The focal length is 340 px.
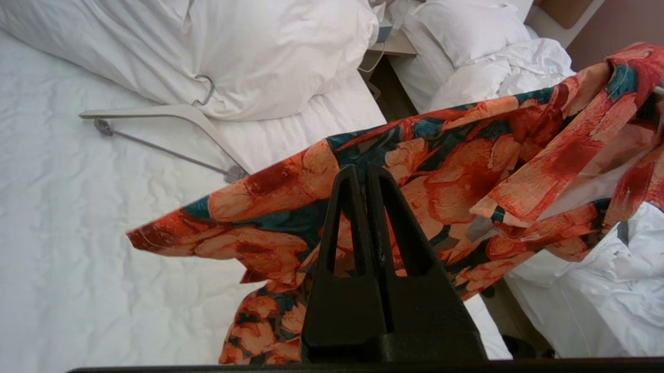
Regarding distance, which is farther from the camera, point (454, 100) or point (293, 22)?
point (454, 100)

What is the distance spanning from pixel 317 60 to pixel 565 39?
6.945 feet

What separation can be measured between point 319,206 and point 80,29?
3.190 feet

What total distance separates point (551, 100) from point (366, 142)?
9.9cm

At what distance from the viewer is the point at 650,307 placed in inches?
40.05

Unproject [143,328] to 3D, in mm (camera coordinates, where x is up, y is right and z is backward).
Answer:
(-256, -345, -613)

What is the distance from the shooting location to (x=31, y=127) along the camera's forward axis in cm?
77.2

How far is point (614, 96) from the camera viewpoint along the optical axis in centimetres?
15.7

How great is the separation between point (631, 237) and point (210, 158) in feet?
4.582

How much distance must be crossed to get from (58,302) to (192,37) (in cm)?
64.8

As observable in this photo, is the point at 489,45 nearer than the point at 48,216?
No

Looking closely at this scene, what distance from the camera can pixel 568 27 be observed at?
2.216 metres

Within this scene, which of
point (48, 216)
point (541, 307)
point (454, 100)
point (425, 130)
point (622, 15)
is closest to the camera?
point (425, 130)

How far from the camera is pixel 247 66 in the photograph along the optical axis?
90.8 centimetres

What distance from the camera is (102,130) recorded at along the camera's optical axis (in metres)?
0.819

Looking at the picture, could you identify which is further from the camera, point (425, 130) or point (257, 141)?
point (257, 141)

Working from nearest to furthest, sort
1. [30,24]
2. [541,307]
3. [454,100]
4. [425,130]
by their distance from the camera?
[425,130] < [30,24] < [541,307] < [454,100]

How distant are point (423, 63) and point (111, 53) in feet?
4.397

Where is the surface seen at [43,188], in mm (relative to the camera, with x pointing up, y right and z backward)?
(1, -605, -703)

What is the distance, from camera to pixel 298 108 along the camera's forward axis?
1.066m

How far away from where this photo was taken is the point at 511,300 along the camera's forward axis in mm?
1565

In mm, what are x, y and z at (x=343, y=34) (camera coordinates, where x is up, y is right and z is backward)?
(501, 40, -1085)

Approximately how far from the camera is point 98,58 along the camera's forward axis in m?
0.852
